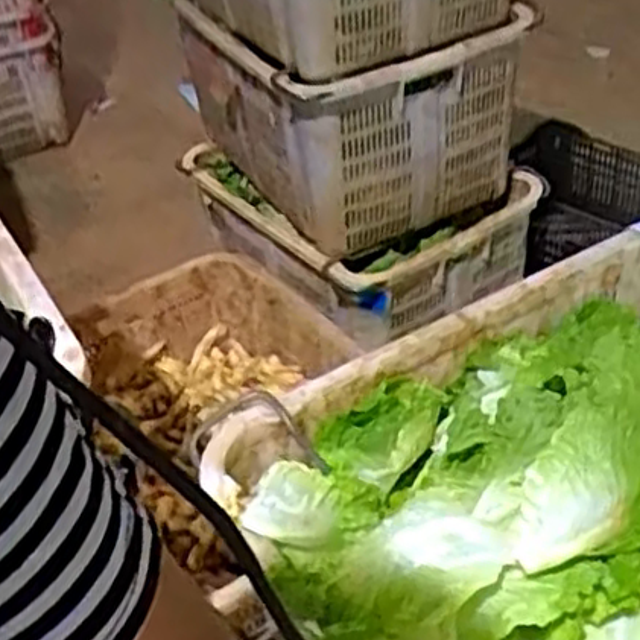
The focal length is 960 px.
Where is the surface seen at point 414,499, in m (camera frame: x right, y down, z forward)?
(0.073, 0.138, 0.738)

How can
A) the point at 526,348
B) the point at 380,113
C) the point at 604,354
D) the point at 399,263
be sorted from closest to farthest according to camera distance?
the point at 604,354, the point at 526,348, the point at 380,113, the point at 399,263

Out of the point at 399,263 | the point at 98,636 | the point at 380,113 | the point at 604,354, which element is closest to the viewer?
the point at 98,636

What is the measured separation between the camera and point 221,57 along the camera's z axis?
1.628 meters

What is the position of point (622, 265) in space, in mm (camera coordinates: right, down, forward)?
(341, -62, 1071)

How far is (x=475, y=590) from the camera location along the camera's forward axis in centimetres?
66.8

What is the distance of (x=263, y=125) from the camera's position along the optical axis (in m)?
1.609

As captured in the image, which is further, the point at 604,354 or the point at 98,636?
the point at 604,354

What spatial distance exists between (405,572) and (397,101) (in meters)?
0.955

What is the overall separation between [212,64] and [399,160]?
15.28 inches

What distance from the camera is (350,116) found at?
4.847 feet

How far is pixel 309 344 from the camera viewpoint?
159.3 centimetres

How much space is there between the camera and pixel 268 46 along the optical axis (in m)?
1.470

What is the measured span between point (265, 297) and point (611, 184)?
3.008 feet

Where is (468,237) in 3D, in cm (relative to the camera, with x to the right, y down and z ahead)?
(26.9, -14.8, 171.8)

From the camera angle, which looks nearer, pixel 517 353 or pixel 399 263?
pixel 517 353

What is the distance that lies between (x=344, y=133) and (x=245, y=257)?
1.320 feet

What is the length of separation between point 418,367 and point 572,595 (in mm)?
337

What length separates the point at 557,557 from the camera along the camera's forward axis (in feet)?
2.268

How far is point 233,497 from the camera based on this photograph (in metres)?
0.795

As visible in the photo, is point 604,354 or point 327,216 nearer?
point 604,354

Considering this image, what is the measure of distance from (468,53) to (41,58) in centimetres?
141.3

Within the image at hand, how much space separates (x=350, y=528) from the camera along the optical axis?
2.542 ft
